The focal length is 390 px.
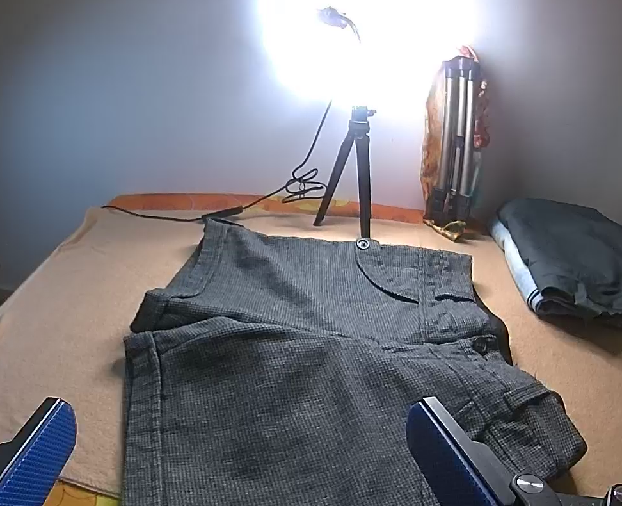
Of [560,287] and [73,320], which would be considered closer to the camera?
[73,320]

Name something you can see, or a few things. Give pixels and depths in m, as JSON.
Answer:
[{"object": "shorts", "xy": [301, 373], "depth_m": 0.324}]

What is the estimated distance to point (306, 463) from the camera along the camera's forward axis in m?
0.266

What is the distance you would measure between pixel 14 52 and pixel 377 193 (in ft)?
2.650

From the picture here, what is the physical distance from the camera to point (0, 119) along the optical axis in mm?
654

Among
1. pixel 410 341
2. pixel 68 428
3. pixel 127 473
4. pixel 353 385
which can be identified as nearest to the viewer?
pixel 68 428

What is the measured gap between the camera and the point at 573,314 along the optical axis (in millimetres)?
461

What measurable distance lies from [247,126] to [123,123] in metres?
0.245

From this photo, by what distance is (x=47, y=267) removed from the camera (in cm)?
48.4

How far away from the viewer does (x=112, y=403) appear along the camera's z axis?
30.3 cm

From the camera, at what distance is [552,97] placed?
599 mm

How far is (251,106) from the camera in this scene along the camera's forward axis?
0.653m

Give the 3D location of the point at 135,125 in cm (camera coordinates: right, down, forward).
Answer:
(-32.3, -25.1, 67.0)

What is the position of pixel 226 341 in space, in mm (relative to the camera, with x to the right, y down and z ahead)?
(-72, 77, 330)

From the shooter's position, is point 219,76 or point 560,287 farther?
point 219,76

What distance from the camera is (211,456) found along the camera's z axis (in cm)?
26.7

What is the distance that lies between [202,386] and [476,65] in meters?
0.602

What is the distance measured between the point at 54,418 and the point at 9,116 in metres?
0.898
